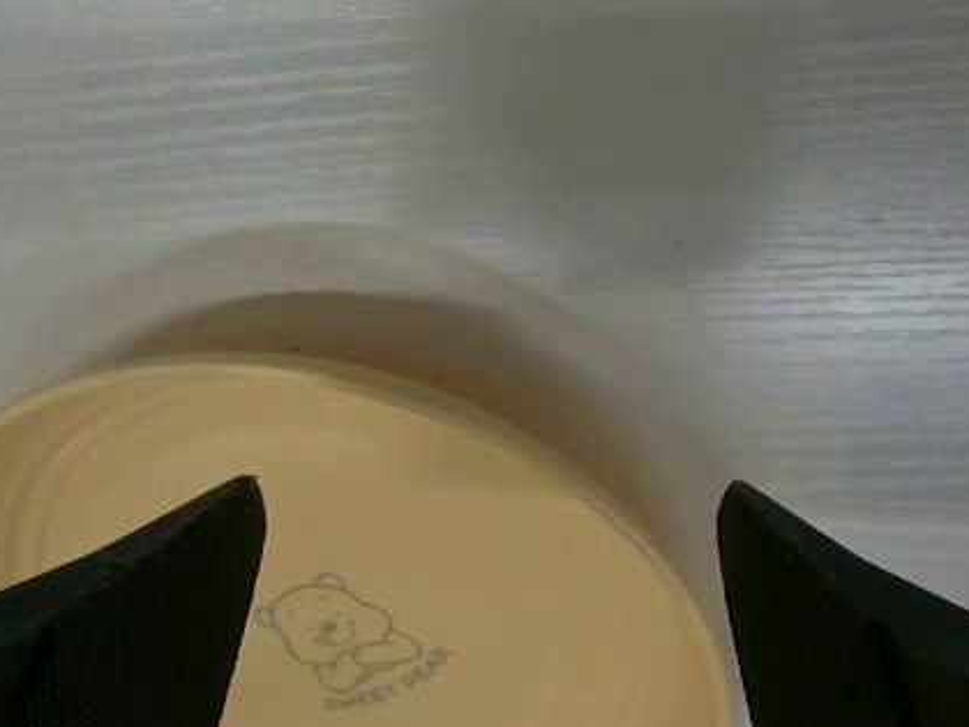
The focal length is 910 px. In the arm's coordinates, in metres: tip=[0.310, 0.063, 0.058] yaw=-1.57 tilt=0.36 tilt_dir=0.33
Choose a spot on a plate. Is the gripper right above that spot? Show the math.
Plate: at (474, 723)
Where the gripper would land: (522, 362)
Gap right in the image ≈ -0.013 m
Gap up in the image ≈ -0.113 m
Image right, in the arm's axes = (cos(yaw), sin(yaw)) = (cos(-1.57), sin(-1.57)) = (0.001, -1.000)
Image up, in the arm's axes = (-sin(yaw), cos(yaw)) = (1.000, 0.001)
Move = gap right × image right + gap up × image up = -0.013 × (0.001, -1.000) + (-0.113) × (1.000, 0.001) = (-0.113, 0.013) m
New position = tip + move = (0.310, 0.063) + (-0.113, 0.013) = (0.197, 0.076) m
Length of the move = √((-0.113)² + 0.013²) = 0.114 m
Lined up (within 0.02 m)? 0.114 ≥ 0.02, so no
